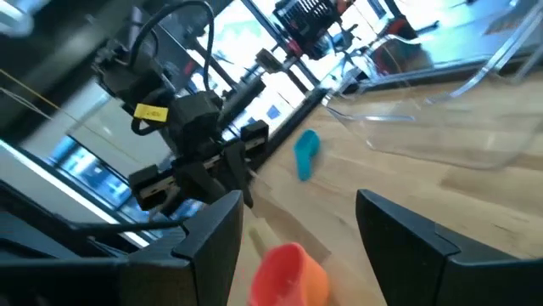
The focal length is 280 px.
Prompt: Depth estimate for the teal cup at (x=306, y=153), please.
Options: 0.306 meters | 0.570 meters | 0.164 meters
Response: 0.570 meters

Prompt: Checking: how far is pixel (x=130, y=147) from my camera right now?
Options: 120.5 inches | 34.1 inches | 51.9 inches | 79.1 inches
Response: 120.5 inches

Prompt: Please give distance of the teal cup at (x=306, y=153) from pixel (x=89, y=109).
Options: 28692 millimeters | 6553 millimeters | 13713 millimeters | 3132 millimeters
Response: 3132 millimeters

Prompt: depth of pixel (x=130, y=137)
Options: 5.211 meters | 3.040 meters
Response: 3.040 meters

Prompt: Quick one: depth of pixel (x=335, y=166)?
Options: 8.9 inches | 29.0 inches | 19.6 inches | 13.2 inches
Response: 19.6 inches

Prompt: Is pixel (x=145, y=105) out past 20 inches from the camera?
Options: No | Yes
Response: No

